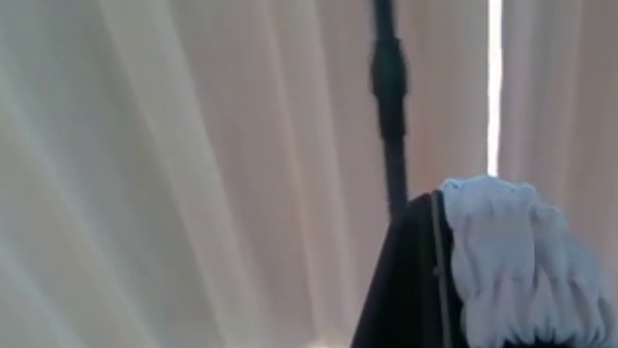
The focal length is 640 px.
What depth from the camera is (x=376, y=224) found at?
94.6cm

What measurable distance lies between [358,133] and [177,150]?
251 millimetres

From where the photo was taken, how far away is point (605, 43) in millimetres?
715

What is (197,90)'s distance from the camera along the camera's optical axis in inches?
33.21

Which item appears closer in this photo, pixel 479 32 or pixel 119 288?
pixel 479 32

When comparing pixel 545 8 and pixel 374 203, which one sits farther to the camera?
pixel 374 203

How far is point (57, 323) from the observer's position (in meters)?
1.205

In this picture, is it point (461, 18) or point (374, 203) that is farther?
point (374, 203)

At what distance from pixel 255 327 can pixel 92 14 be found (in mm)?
579

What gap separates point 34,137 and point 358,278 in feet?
1.655

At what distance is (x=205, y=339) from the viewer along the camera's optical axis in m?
1.193

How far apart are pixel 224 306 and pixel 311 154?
381 millimetres

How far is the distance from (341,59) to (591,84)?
0.310 m

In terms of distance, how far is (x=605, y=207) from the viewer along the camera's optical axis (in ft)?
2.820

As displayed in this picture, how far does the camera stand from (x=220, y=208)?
3.155ft

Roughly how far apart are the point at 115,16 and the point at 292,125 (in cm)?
24.0

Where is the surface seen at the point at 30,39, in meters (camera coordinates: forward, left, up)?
(0.832, 0.325, 0.157)

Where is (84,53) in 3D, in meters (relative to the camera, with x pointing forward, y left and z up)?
(0.835, 0.265, 0.143)

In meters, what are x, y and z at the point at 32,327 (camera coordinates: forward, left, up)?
(1.224, 0.502, -0.286)

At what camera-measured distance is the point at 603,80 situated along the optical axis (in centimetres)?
74.2

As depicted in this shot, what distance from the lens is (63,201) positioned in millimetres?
994
